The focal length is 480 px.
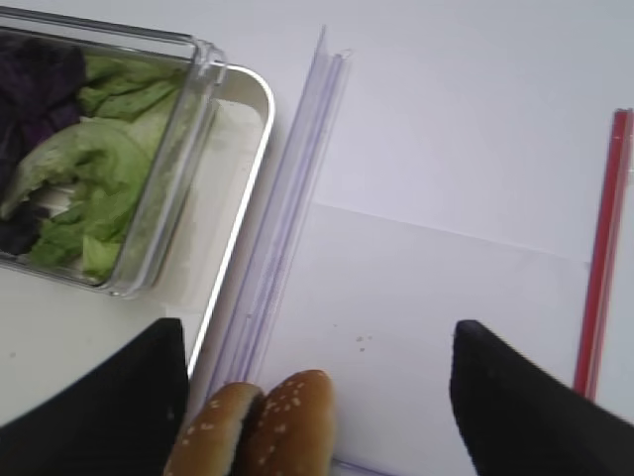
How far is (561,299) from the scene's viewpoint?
24.4 cm

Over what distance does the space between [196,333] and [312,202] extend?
9.4 centimetres

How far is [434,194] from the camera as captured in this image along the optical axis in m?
0.264

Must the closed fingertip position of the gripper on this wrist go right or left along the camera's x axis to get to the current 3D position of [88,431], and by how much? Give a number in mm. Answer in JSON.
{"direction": "left", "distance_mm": 35}

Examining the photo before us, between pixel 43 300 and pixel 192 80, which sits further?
pixel 43 300

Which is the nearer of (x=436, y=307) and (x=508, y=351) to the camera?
(x=508, y=351)

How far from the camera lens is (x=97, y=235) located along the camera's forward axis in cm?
25.0

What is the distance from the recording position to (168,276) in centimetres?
26.8

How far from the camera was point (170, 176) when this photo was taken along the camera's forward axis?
9.67 inches

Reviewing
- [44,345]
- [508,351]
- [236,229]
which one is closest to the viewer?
[508,351]

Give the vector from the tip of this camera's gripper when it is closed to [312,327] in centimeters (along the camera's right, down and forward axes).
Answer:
(-0.4, 2.2, 13.4)

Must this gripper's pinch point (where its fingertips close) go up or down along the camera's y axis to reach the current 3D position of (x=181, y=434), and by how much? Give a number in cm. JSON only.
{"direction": "down", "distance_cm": 4.6}

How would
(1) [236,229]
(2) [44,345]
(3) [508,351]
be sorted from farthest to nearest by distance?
(2) [44,345] > (1) [236,229] > (3) [508,351]

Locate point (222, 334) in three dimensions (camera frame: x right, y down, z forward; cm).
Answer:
(-5.1, 5.9, 25.6)

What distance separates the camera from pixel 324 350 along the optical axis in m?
0.250

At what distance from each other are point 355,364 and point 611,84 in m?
0.207

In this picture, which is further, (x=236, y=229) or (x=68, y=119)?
(x=68, y=119)

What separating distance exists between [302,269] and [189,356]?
0.075 m

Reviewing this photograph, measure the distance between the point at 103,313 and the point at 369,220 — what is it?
15.5 centimetres

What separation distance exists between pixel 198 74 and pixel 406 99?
0.117m

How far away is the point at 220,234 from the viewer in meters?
0.271

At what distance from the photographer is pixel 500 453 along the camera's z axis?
9.3cm

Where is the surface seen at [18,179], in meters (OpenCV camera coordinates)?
(-0.166, -0.024, 0.268)

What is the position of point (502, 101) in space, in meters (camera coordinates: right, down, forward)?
(0.103, -0.068, 0.273)

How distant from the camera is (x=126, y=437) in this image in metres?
0.088

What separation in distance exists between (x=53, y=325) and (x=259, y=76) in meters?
0.177

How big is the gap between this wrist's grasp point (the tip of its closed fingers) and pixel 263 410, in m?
0.084
